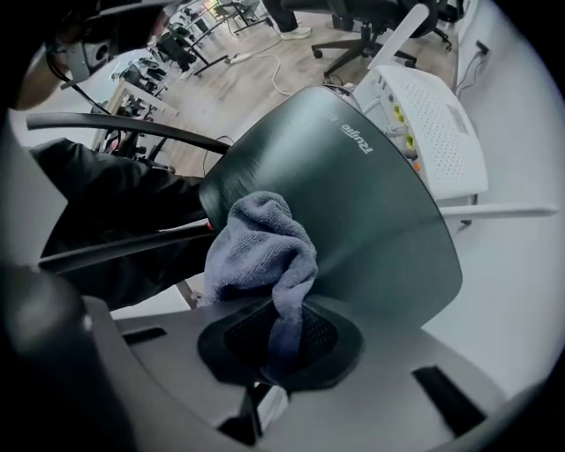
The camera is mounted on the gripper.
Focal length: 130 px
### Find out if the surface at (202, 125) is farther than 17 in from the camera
Yes

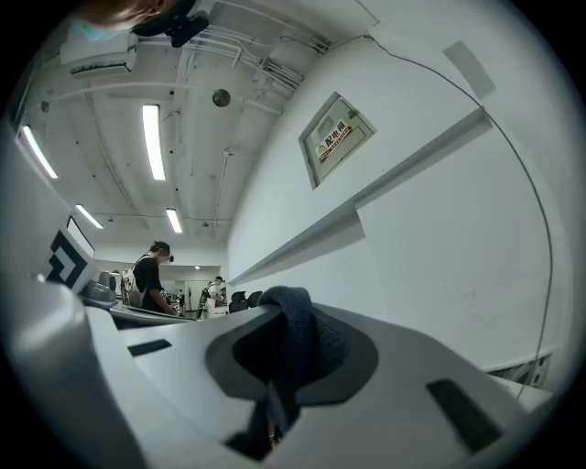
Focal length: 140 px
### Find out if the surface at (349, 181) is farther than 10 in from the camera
Yes

